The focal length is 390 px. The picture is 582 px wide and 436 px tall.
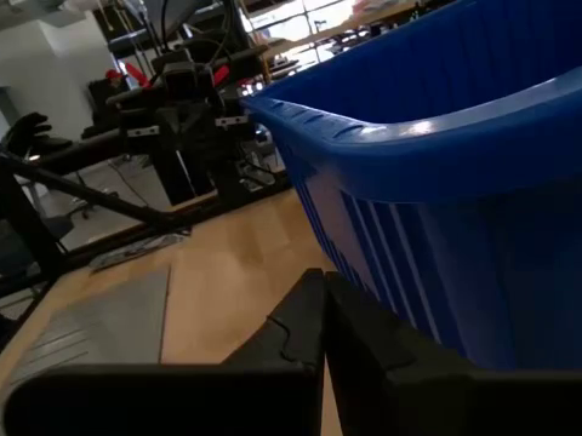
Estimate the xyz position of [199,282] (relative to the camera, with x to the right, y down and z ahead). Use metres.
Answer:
(-0.128, 0.091, 0.548)

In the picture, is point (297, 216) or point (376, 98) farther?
point (297, 216)

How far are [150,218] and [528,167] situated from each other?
76.9cm

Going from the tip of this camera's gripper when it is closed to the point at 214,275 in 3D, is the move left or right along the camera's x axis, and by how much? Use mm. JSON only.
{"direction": "left", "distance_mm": 117}

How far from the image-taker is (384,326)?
0.237 feet

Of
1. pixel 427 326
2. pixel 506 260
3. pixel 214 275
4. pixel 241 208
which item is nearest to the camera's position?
pixel 506 260

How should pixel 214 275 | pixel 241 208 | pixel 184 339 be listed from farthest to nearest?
pixel 241 208 → pixel 214 275 → pixel 184 339

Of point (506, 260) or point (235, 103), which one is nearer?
point (506, 260)

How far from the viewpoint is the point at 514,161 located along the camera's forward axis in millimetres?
84

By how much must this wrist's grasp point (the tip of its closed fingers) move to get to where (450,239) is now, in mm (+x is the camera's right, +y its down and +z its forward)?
(36, -13, 3)

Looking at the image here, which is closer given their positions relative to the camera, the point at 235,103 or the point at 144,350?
the point at 144,350

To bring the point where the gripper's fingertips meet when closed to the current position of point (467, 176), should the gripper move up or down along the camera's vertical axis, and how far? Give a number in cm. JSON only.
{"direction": "up", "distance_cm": 2.8}

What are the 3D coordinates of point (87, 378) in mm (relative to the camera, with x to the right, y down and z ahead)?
(-18, 14, 35)

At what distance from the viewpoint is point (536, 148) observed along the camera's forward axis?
8.2 cm

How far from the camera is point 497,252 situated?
0.350 feet

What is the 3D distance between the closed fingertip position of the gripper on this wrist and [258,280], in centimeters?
40.0

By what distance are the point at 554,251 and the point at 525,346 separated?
3.2 cm

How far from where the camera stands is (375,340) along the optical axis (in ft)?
0.22

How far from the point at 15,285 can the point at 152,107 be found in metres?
0.49

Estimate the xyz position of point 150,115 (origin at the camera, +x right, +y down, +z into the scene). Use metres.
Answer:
(-0.200, -0.146, 0.560)

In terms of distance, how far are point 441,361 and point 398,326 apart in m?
0.01

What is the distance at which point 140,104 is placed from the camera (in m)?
0.58

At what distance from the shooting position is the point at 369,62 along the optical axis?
47.6cm

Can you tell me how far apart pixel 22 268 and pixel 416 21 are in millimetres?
833

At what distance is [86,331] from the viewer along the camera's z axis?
1.716ft

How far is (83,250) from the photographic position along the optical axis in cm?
79.5

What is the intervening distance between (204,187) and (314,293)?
3.611ft
